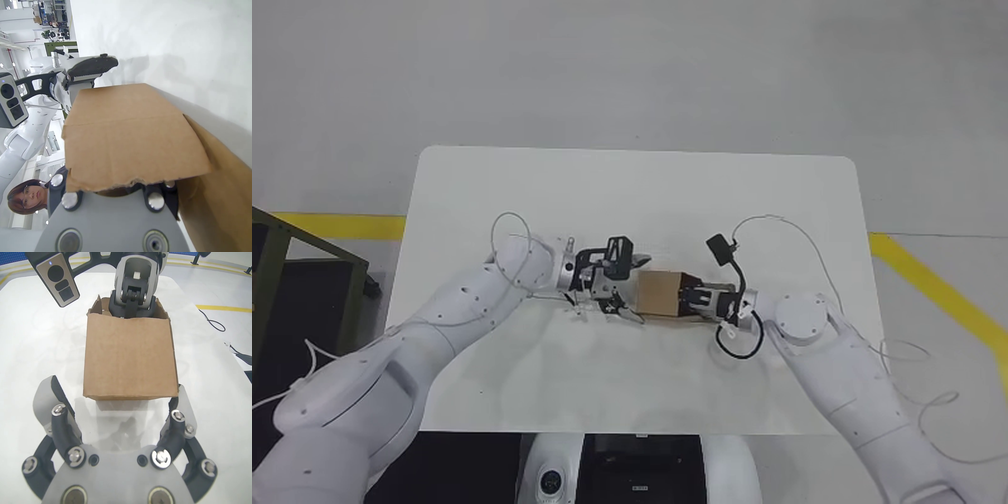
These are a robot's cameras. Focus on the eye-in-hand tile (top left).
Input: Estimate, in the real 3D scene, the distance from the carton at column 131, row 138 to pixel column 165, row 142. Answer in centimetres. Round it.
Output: 2 cm
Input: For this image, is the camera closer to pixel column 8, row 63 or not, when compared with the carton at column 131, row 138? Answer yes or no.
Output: no
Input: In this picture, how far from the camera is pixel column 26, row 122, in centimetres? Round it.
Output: 29 cm
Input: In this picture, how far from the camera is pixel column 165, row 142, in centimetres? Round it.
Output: 7 cm
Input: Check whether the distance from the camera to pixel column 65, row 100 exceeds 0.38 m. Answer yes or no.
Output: no
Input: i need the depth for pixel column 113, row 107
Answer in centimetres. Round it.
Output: 9 cm
